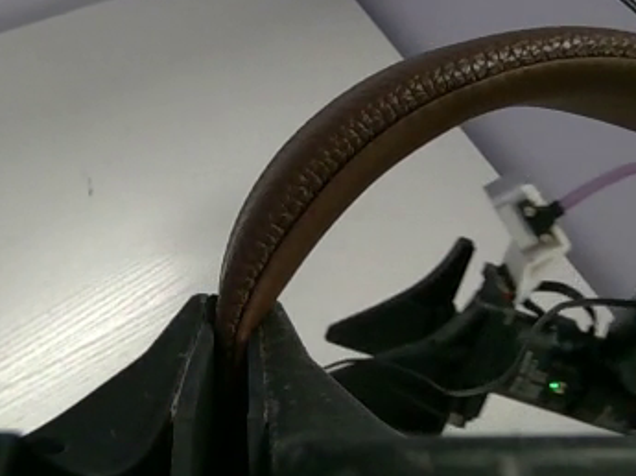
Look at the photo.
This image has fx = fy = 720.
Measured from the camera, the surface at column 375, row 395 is 45 centimetres away.
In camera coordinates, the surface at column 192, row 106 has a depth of 74 centimetres.
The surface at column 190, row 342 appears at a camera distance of 11 centimetres.
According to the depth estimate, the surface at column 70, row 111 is 68 centimetres from the camera.
